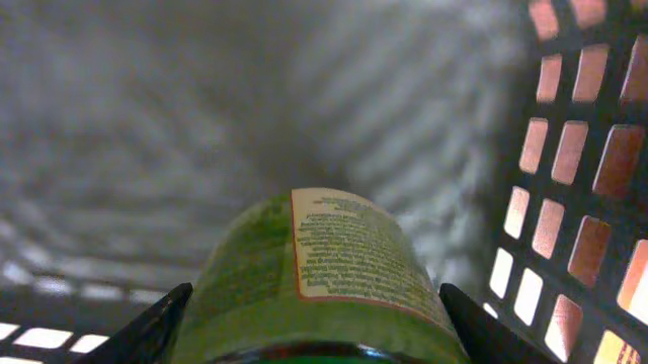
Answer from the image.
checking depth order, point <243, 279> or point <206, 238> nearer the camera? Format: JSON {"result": "point <243, 279>"}
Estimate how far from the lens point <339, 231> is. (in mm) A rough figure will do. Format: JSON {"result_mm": 80}
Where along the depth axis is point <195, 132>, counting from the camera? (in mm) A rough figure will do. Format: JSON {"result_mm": 196}
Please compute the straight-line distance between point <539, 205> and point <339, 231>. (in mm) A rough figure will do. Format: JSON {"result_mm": 124}
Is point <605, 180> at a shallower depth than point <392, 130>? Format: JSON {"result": true}
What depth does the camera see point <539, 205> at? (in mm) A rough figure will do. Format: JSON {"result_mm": 155}
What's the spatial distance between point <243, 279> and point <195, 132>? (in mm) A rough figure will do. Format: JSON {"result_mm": 148}
